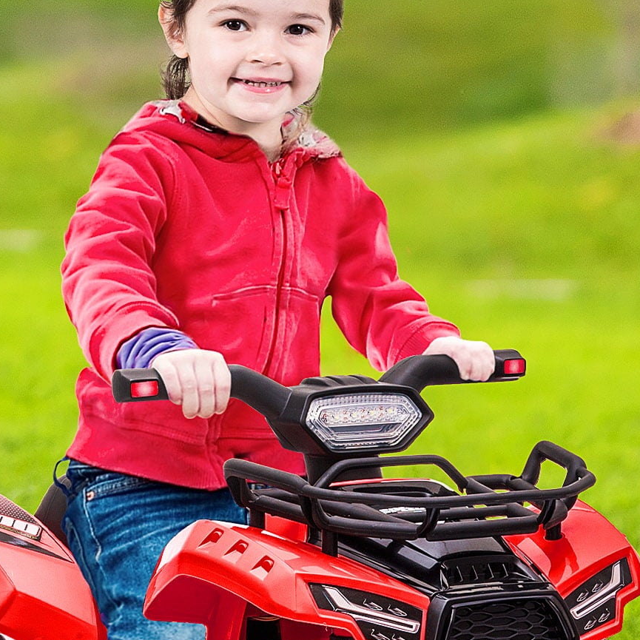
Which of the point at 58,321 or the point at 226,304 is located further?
the point at 58,321

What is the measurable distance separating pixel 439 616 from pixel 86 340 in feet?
2.21

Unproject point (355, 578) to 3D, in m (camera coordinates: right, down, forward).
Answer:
(0.05, 0.36, 3.10)

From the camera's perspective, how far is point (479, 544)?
10.6 feet

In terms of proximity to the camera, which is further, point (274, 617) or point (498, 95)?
point (498, 95)

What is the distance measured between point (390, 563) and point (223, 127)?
0.80 meters

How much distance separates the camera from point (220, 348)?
3.49 metres

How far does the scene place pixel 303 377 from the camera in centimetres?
357

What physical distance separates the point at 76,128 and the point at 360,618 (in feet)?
40.6

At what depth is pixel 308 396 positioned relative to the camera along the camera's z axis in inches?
124

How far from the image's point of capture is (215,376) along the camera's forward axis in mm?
3074

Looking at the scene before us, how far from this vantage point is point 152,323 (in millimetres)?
3204

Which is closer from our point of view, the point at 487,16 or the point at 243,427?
the point at 243,427

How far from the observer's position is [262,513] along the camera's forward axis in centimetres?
331

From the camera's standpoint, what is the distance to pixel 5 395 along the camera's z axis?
7590mm

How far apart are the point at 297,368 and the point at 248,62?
492 millimetres

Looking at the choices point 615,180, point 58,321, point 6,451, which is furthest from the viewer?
point 615,180

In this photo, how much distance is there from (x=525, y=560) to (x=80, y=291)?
776 mm

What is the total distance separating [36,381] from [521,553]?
461 centimetres

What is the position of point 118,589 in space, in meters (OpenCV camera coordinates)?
(-0.32, 0.42, 3.48)

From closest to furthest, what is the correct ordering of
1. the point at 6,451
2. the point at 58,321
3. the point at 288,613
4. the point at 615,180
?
the point at 288,613 < the point at 6,451 < the point at 58,321 < the point at 615,180

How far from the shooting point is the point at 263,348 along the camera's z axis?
138 inches

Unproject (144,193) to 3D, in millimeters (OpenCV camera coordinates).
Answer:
(-271, -195, 3436)
